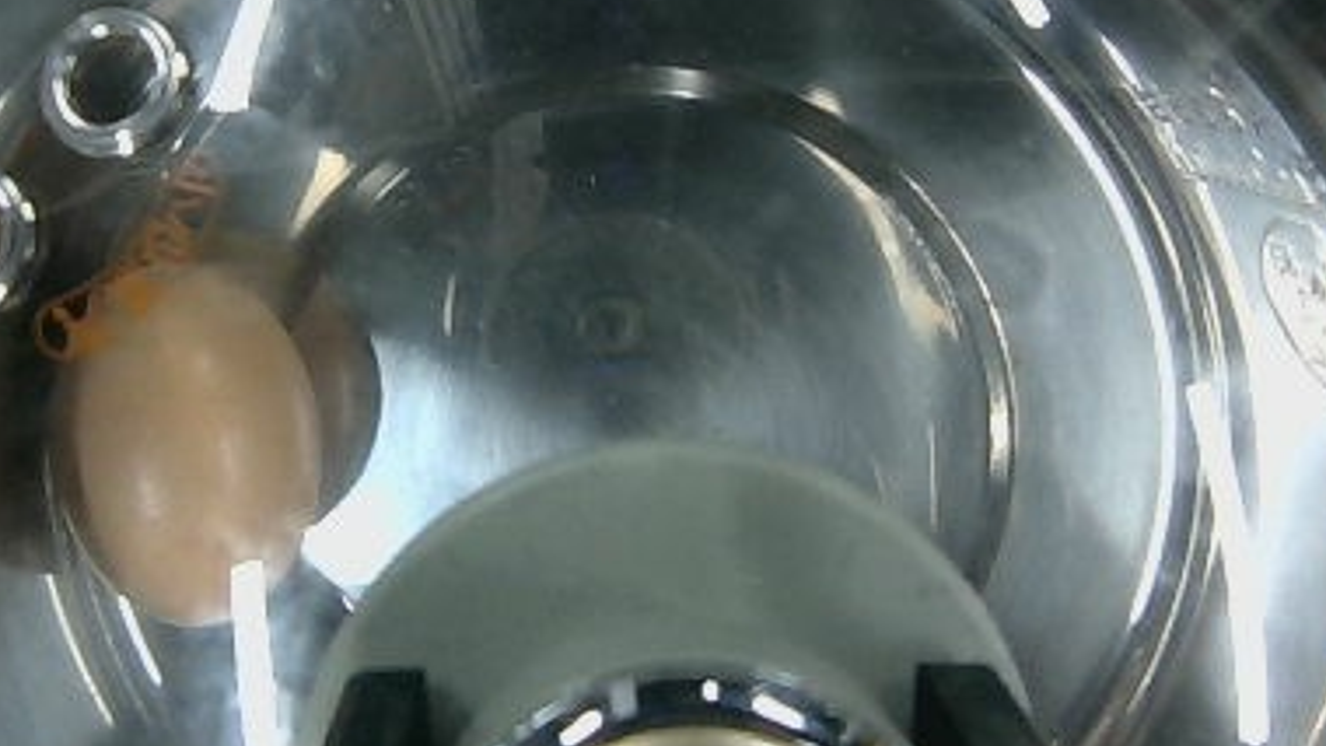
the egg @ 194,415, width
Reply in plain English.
Close to 43 millimetres.

